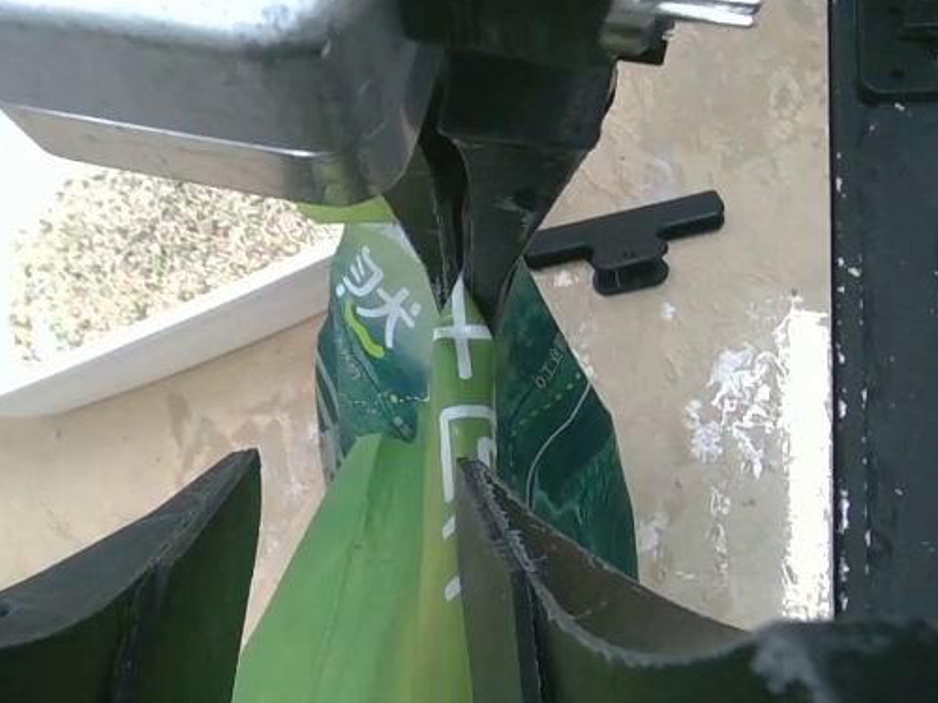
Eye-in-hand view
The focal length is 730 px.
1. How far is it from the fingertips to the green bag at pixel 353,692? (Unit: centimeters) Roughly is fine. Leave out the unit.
8
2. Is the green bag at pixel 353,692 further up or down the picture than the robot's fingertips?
down
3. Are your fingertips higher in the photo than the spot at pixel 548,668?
yes
